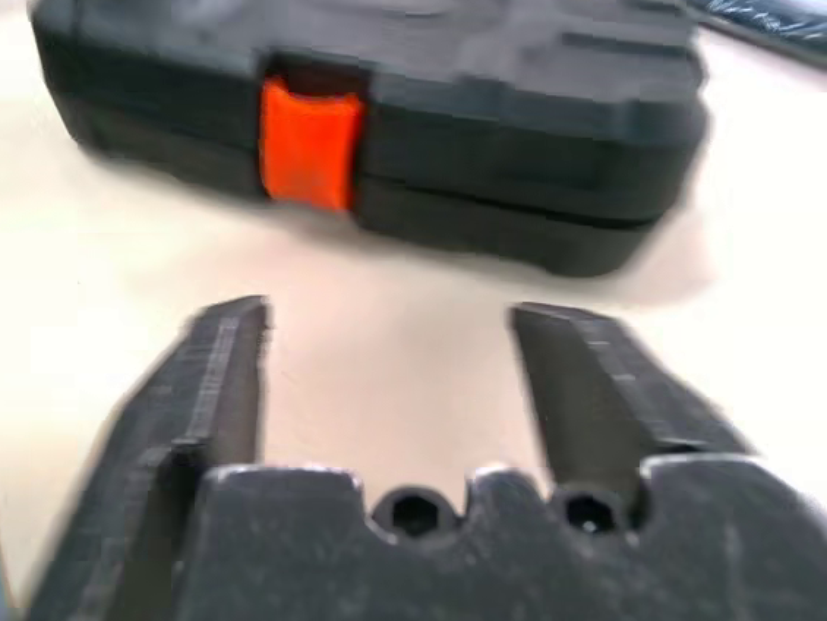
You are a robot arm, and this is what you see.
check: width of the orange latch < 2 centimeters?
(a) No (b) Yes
(a) No
